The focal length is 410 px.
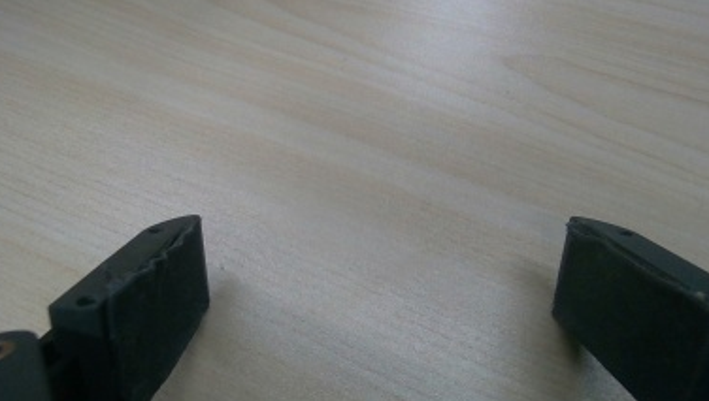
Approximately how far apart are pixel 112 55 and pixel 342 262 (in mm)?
111

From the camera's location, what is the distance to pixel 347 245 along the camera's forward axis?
4.27 inches

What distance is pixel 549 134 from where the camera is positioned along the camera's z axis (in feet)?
0.419

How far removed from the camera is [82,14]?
0.496 ft

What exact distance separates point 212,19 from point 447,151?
0.328 feet

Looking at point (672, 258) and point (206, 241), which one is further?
point (206, 241)

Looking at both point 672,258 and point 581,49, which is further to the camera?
point 581,49

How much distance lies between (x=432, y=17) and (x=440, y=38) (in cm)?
1.1

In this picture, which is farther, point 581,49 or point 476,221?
point 581,49

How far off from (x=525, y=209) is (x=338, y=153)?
0.055 meters

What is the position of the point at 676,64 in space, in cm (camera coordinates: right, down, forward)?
(11.0, -4.6, 14.3)

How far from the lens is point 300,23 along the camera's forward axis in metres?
0.150

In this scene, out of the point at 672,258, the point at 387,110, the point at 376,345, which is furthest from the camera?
the point at 387,110

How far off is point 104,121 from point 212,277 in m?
0.066

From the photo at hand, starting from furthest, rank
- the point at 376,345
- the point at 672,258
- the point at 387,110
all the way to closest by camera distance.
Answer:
the point at 387,110 > the point at 376,345 > the point at 672,258

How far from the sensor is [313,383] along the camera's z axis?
9.2 centimetres

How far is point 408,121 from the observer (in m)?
0.129

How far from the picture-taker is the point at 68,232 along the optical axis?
108mm

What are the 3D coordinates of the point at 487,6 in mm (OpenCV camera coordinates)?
(50, -73, 157)

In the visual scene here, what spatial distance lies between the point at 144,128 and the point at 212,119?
0.83 inches

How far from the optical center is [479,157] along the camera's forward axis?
123mm

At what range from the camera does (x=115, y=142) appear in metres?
0.123

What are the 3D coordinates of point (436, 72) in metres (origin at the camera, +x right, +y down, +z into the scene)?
(0.028, -0.043, 0.139)
